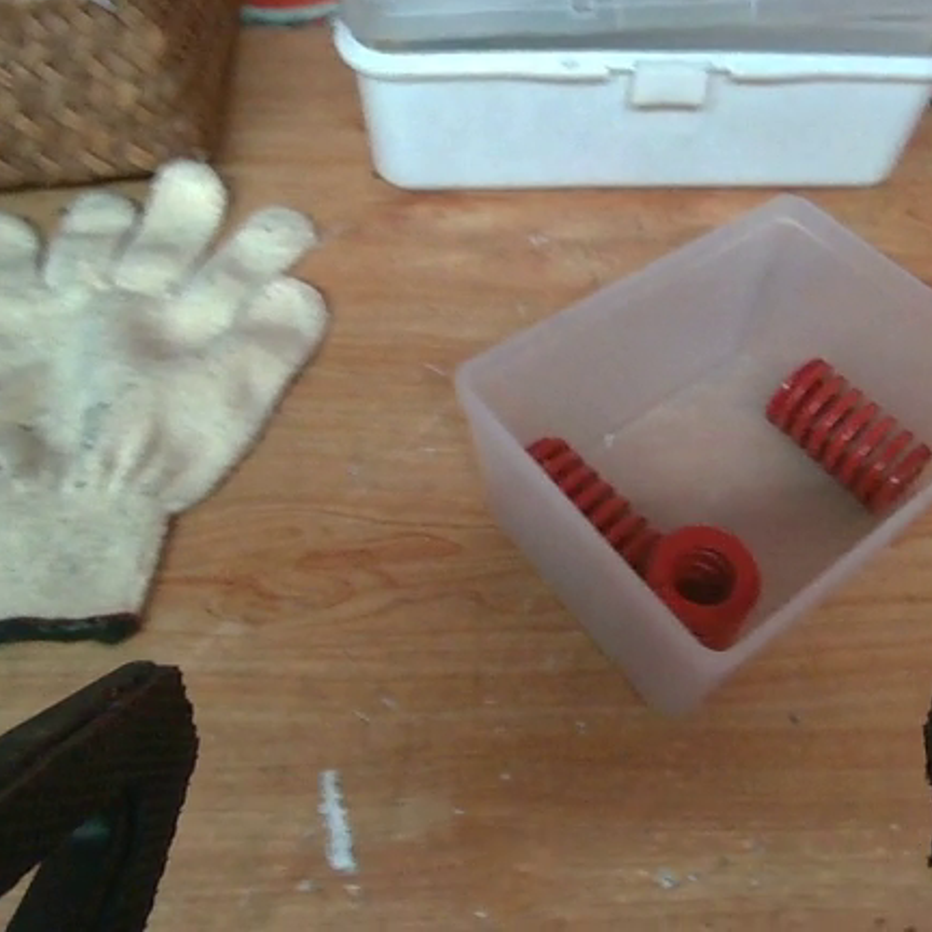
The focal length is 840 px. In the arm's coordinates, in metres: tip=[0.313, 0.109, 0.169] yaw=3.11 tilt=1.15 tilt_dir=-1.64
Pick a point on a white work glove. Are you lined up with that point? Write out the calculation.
White work glove: at (124, 361)
Going straight down, the gripper lands at: (528, 910)
Gap right in the image ≈ -0.146 m
Gap up in the image ≈ 0.161 m
Image right, in the arm's axes = (cos(yaw), sin(yaw)) = (cos(3.11), sin(3.11)) = (-1.000, 0.032)
Image up, in the arm's axes = (-sin(yaw), cos(yaw)) = (-0.032, -1.000)
Move = gap right × image right + gap up × image up = -0.146 × (-1.000, 0.032) + 0.161 × (-0.032, -1.000) = (0.141, -0.166) m
Target = tip + move = (0.313, 0.109) + (0.141, -0.166) = (0.454, -0.057) m
Length of the move = √(0.141² + (-0.166)²) = 0.218 m
Lined up (within 0.02 m)? 0.218 ≥ 0.02, so no
